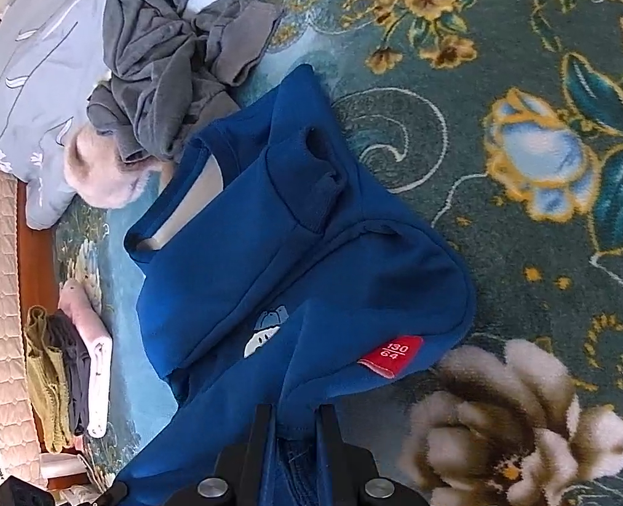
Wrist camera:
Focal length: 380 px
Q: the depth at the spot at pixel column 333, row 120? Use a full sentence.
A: The distance from the camera to the spot at pixel column 333, row 120 is 284 mm.
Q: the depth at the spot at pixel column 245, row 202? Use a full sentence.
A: The distance from the camera to the spot at pixel column 245, row 202 is 301 mm.
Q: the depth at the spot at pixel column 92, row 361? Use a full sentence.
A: The distance from the camera to the spot at pixel column 92, row 361 is 634 mm.
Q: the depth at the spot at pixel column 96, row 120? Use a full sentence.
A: The distance from the camera to the spot at pixel column 96, row 120 is 395 mm.
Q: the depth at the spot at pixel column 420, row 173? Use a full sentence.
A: The distance from the camera to the spot at pixel column 420, row 173 is 251 mm.
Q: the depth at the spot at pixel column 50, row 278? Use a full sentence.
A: The distance from the camera to the spot at pixel column 50, row 278 is 982 mm.
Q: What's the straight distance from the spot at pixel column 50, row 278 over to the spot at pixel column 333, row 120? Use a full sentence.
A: The 3D distance between the spot at pixel column 50, row 278 and the spot at pixel column 333, row 120 comes to 1096 mm.
